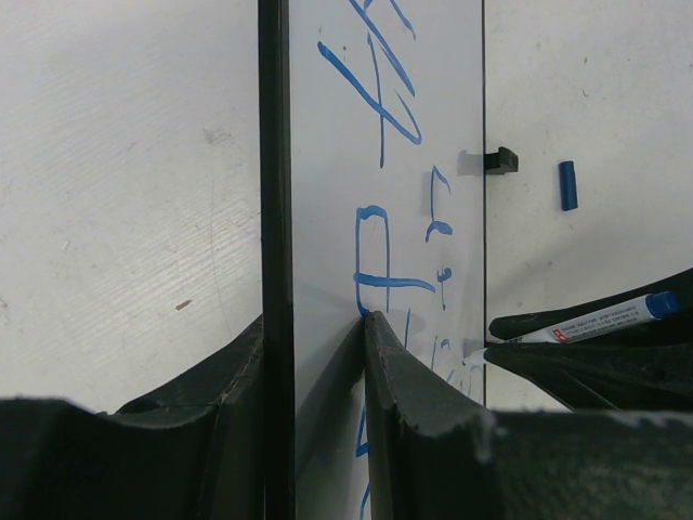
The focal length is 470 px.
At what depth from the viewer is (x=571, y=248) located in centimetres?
40.6

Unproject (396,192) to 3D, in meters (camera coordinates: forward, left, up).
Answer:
(0.176, -0.019, 0.025)

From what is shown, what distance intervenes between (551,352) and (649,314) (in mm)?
45

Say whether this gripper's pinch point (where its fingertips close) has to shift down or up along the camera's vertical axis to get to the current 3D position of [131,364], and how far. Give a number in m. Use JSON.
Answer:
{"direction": "down", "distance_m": 0.059}

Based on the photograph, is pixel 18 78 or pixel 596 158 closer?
pixel 18 78

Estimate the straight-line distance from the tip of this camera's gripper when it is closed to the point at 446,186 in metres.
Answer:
0.13

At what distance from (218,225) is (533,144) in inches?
10.63

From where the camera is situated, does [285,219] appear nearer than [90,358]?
Yes

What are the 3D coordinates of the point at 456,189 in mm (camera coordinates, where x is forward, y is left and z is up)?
(275, -64, 41)

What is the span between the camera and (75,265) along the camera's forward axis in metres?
0.34

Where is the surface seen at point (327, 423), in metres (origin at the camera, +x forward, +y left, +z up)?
(0.122, 0.005, -0.043)

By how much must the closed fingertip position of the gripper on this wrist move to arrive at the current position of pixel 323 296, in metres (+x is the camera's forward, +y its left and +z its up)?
(-0.029, -0.001, 0.009)

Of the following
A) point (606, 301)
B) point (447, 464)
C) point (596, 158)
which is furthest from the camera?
point (596, 158)

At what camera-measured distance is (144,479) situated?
0.05m

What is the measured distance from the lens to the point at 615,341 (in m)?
0.23

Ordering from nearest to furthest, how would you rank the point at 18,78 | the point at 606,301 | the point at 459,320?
the point at 606,301 < the point at 459,320 < the point at 18,78

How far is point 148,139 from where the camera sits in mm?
345

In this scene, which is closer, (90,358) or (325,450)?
(325,450)

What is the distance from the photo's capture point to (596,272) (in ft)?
1.35

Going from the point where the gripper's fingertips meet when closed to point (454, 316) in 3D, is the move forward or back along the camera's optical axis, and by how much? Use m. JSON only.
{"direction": "forward", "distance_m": 0.124}

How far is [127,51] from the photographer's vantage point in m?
0.34

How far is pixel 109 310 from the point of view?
13.40 inches

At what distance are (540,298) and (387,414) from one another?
0.37 meters

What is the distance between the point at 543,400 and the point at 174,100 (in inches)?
15.20

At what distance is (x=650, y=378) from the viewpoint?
19.8cm

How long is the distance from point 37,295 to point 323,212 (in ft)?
1.00

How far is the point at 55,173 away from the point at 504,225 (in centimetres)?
35.0
